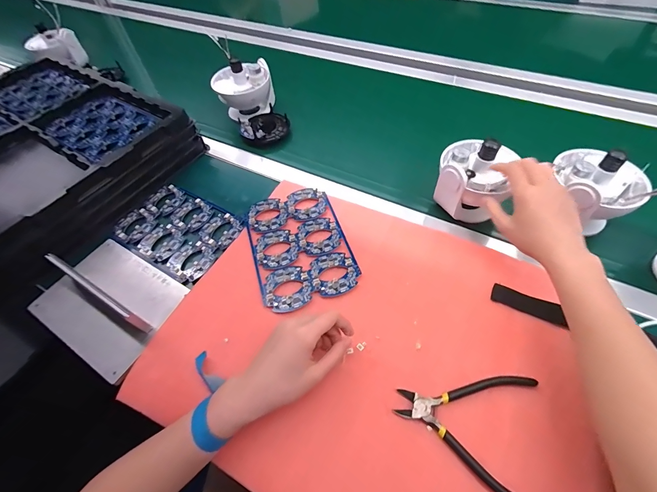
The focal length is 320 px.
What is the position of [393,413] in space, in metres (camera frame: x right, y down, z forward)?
(0.071, 0.182, 0.342)

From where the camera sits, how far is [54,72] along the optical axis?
707mm

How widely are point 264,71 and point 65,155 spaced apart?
392mm

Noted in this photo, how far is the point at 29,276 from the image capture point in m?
0.47

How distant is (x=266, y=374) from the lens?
31.3 cm

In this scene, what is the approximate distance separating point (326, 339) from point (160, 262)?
0.29 m

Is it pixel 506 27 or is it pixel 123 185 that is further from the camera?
pixel 506 27

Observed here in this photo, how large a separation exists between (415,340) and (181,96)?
4.281 ft

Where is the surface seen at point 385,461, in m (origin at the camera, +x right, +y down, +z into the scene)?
(0.059, 0.222, 0.324)

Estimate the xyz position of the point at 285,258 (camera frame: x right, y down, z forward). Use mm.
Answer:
(-63, 19, 459)

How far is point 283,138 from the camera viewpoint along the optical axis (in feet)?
2.11

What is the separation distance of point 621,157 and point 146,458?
25.79 inches

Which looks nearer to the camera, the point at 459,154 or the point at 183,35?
the point at 459,154

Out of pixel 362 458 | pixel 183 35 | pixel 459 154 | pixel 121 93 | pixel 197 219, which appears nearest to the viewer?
pixel 362 458

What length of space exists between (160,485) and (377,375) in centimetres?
24.4

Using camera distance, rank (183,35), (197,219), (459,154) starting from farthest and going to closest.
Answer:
(183,35)
(197,219)
(459,154)

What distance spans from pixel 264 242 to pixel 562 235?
382 mm

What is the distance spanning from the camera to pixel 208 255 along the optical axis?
1.594ft

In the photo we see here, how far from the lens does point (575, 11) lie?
3.196ft

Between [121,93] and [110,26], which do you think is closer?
[121,93]

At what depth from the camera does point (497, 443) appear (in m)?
0.32

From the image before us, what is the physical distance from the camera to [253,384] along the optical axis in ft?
1.02

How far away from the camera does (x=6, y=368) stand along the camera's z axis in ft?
2.50
